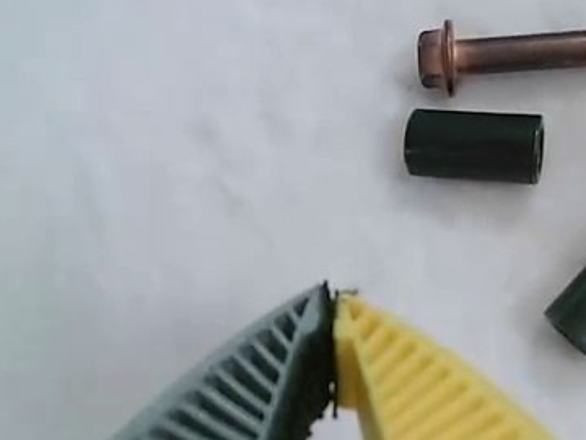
<question>Could you estimate how far the point at x=61, y=114 is from the camera? Use centimetres. Tell me briefly.</question>
<answer>Looking through the camera, the point at x=61, y=114 is about 27.1 cm away.</answer>
<question>Could you estimate how far the point at x=256, y=85 is from the camera? Use centimetres. Tell me briefly.</question>
<answer>Looking through the camera, the point at x=256, y=85 is about 23.8 cm away.</answer>
<question>Could you estimate how far the point at x=575, y=233 is from the camera? Use centimetres. Tell me briefly.</question>
<answer>Looking through the camera, the point at x=575, y=233 is about 18.2 cm away.</answer>
